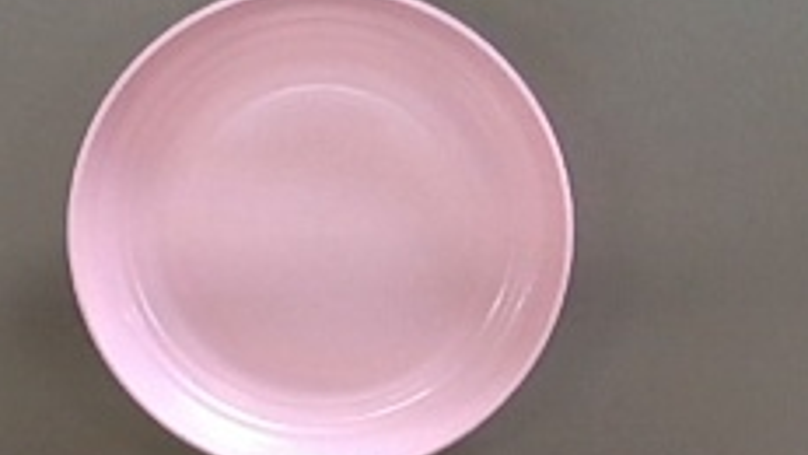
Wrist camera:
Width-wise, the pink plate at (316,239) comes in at 0.195 m.
